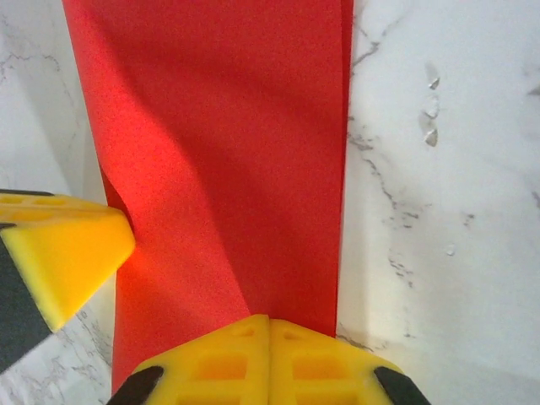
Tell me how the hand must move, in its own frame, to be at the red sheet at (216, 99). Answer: left by 1.5 centimetres; up by 6.1 centimetres; forward by 2.1 centimetres
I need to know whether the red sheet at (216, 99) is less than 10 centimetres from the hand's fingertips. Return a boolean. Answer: true
